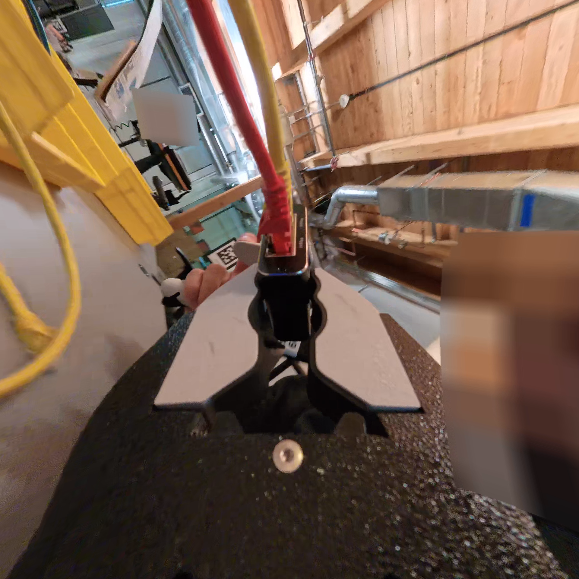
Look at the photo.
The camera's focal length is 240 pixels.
What's the distance from my viewpoint to the point at <511, 87>? 1854 mm
depth check: the point at <315, 571> vs the point at <387, 398>, which is farther the point at <387, 398>
Quick one: the point at <416, 213> or the point at <224, 305>, which is farther out from the camera? the point at <416, 213>
So how far is the point at <315, 571> from the point at <416, 213>? 2552 mm
depth from camera for the point at <77, 330> 205 mm
Between the point at <77, 330> and the point at <387, 398>, how far is it? 249 mm
Estimate how far the point at <224, 305> lies from the point at <103, 299> in the physical scene. 262 mm
Tell me the distance from the viewpoint to the point at <103, 299>. 278 mm
